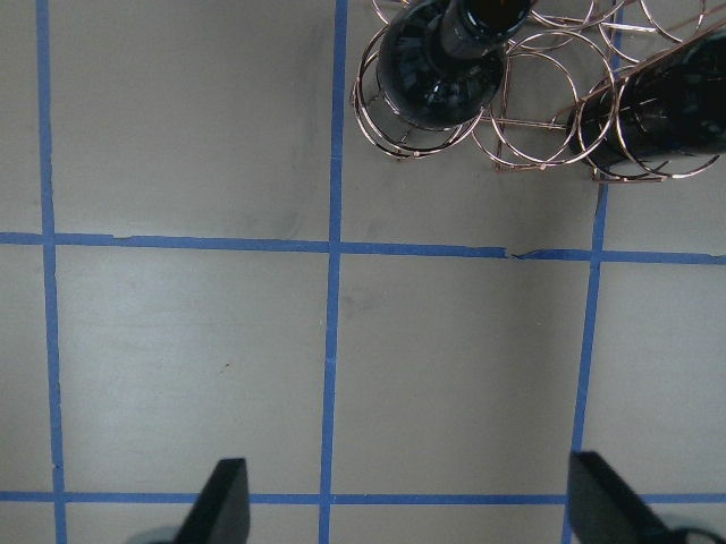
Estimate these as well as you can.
Question: Quick one: depth of pixel 217,521? A rough figure will do.
Answer: Its depth is about 0.11 m.

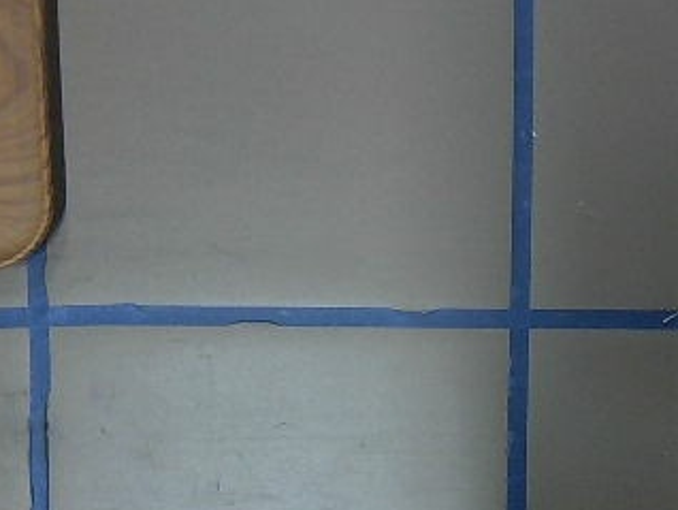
Question: Quick one: depth of pixel 536,233? A rough figure will do.
Answer: Its depth is about 0.49 m.

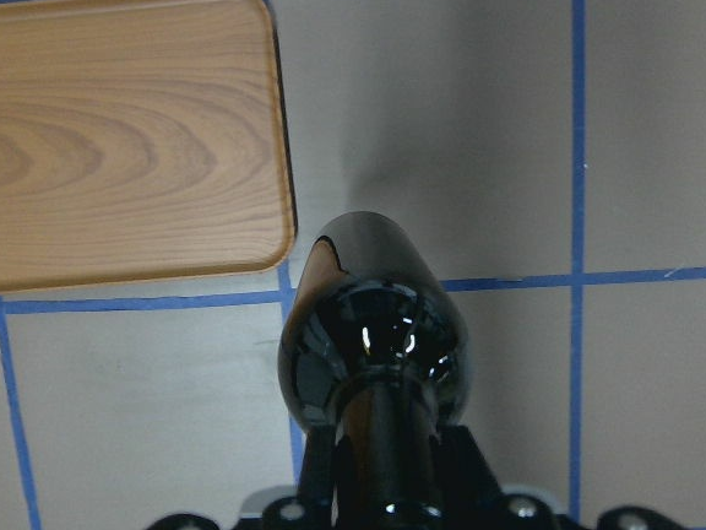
Question: Quick one: depth of pixel 374,241? A rough figure will do.
Answer: Its depth is about 0.28 m.

